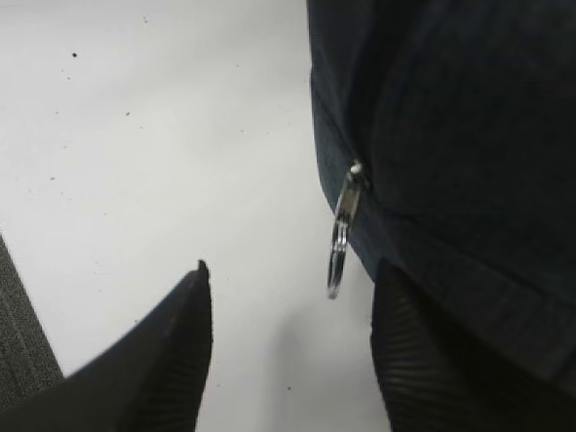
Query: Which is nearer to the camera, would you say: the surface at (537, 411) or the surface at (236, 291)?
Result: The surface at (537, 411) is closer to the camera.
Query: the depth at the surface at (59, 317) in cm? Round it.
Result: 21 cm, roughly.
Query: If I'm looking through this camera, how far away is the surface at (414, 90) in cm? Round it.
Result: Roughly 8 cm from the viewpoint.
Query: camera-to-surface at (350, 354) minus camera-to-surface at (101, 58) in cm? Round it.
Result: Looks like -11 cm.
